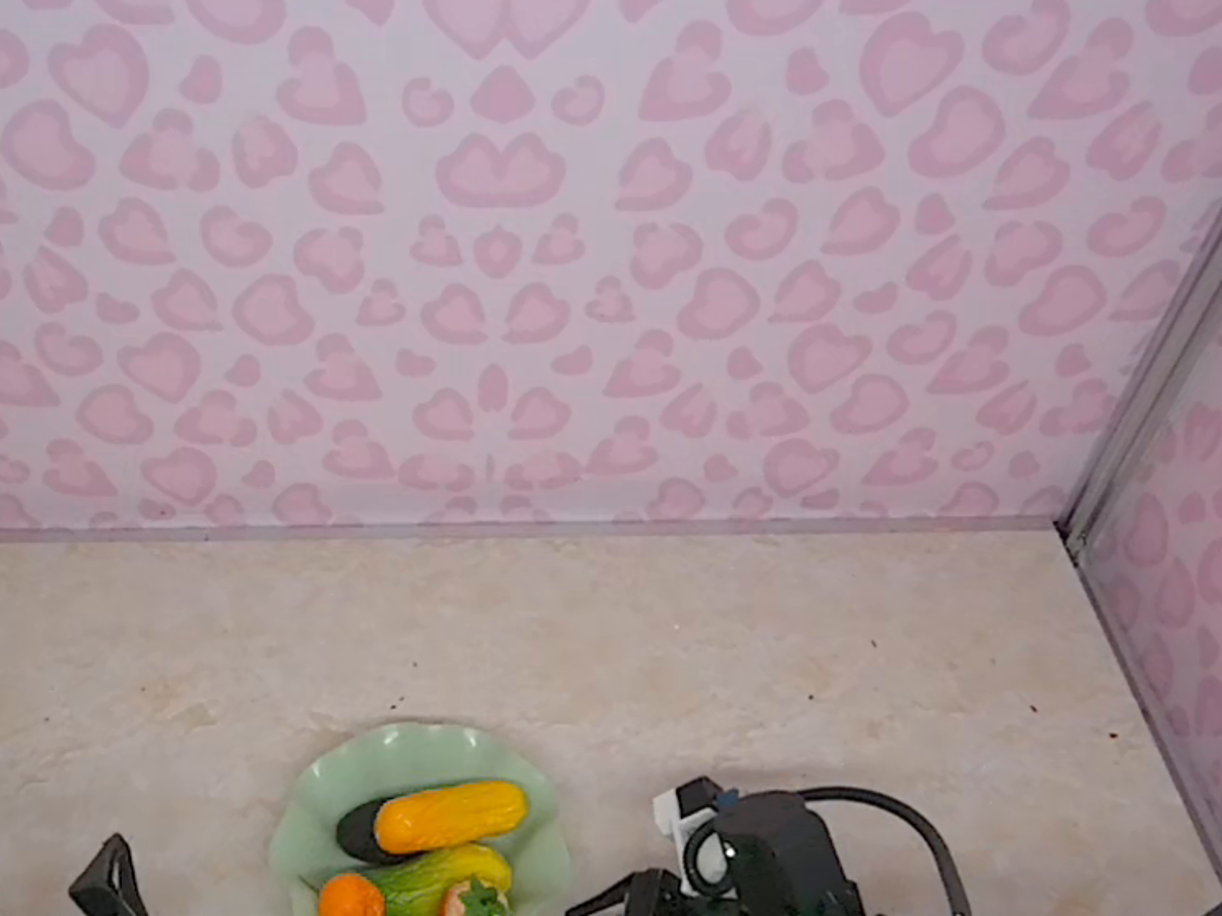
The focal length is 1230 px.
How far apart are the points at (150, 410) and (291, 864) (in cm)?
46.6
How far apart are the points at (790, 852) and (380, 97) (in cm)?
63.0
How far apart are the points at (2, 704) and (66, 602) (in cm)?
12.7
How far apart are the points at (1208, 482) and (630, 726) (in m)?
0.555
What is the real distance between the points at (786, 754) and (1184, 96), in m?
0.594
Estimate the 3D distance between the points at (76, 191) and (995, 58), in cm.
71.5
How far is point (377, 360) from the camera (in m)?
1.123
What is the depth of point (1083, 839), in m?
1.007
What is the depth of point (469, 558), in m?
1.211
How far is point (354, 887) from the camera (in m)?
0.911
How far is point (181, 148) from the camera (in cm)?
97.0
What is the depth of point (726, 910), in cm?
80.7
